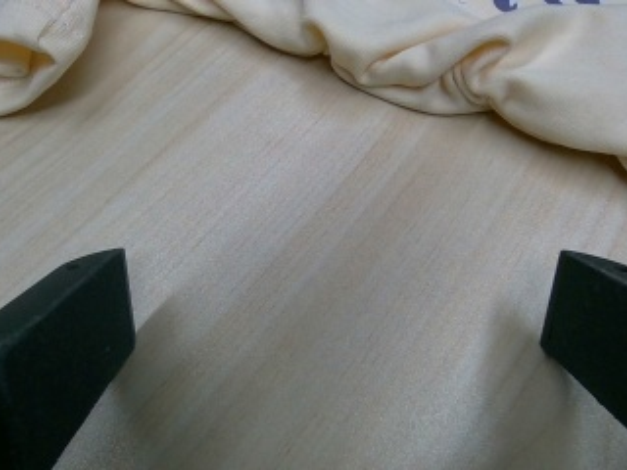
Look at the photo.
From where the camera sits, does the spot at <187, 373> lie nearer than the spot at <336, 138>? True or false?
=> true
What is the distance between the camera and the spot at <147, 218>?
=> 11.0 centimetres
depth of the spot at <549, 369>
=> 9.6 centimetres
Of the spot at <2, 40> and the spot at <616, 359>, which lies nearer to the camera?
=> the spot at <616, 359>
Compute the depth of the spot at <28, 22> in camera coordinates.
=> 11.0 centimetres
